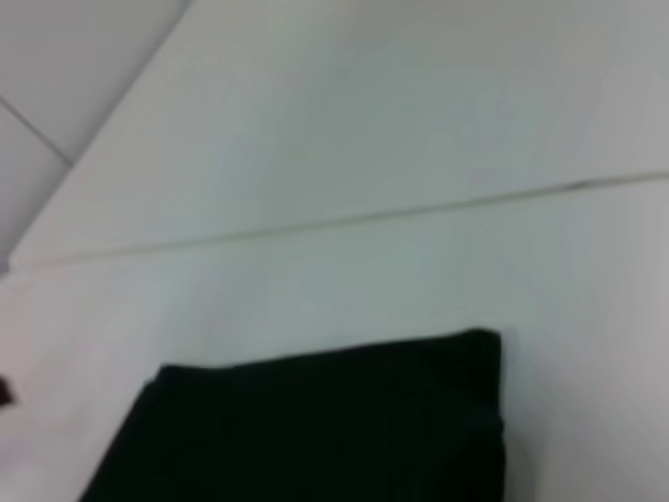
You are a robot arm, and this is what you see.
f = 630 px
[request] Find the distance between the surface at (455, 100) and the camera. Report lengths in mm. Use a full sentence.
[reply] The surface at (455, 100) is at a depth of 477 mm.
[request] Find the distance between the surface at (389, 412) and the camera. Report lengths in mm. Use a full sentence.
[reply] The surface at (389, 412) is at a depth of 323 mm.
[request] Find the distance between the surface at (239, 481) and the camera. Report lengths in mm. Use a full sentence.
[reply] The surface at (239, 481) is at a depth of 348 mm.
